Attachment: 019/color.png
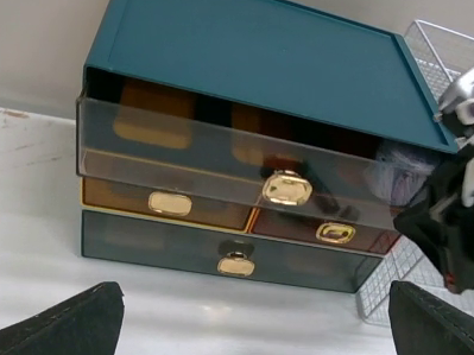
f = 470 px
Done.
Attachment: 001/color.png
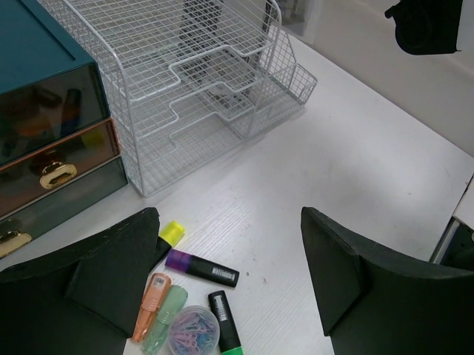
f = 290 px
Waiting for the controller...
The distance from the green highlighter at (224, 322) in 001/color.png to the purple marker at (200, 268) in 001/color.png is 7.7 centimetres.
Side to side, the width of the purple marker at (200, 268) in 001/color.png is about 2.5 centimetres.
